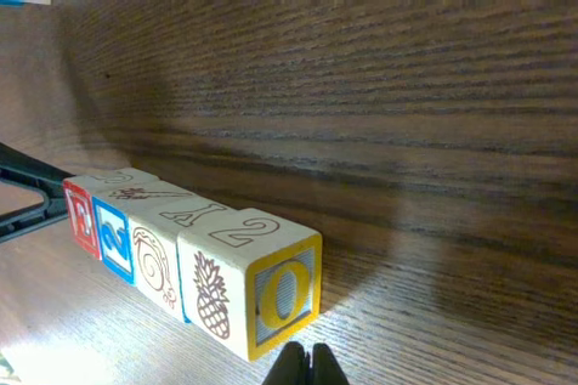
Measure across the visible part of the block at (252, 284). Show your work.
Real size ≈ 4.0 cm
Edges: (183, 284), (319, 284)
Apparent size = 319 − 183 = 136 px
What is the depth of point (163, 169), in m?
0.170
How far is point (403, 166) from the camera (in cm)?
9.4
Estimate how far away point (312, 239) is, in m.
0.113
